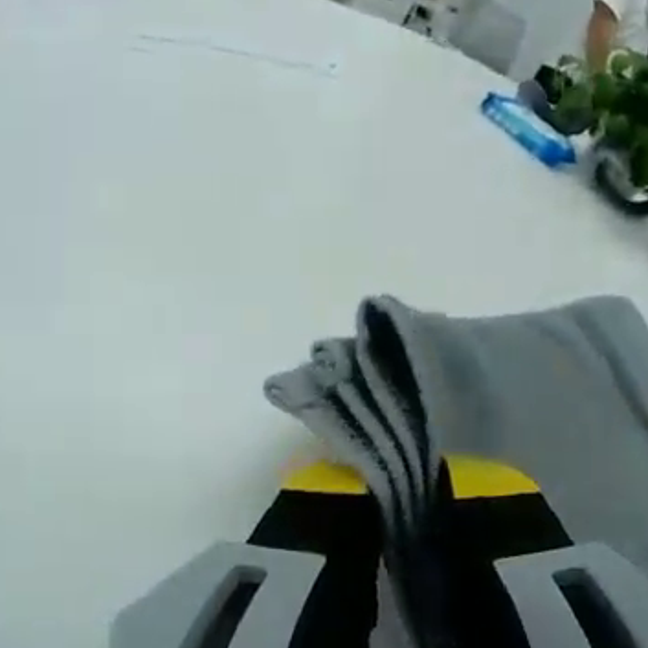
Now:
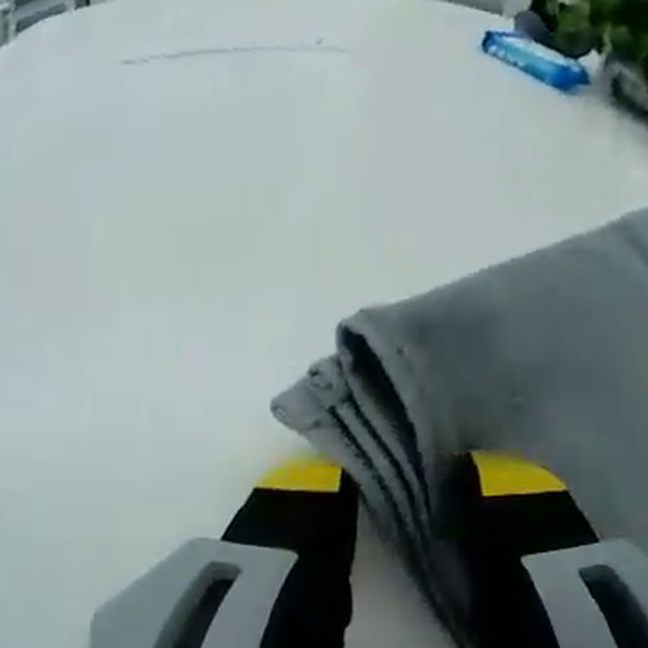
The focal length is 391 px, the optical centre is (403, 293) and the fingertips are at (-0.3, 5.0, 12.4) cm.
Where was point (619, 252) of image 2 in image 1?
[571, 333]
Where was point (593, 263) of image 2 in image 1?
[548, 338]
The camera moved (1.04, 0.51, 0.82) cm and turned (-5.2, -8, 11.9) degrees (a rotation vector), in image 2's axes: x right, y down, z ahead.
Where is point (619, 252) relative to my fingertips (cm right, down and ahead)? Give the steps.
In image 1: (571, 333)
Lens distortion: too large to triangulate
Estimated depth ≈ 21.4 cm
Right of the camera ≈ 13.4 cm
Down from the camera ≈ -2.5 cm
From the fingertips = (right, down, depth) - fingertips = (13.4, -2.5, 21.4) - (-0.3, 5.0, 12.4) = (13.7, -7.5, 9.0) cm
Would the fingertips close on that exact spot? no
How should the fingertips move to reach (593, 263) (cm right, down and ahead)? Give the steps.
In image 1: (548, 338)
Lens distortion: too large to triangulate
Estimated depth ≈ 19.8 cm
Right of the camera ≈ 10.6 cm
Down from the camera ≈ -1.6 cm
From the fingertips = (right, down, depth) - fingertips = (10.6, -1.6, 19.8) - (-0.3, 5.0, 12.4) = (10.9, -6.6, 7.4) cm
Would the fingertips close on that exact spot? no
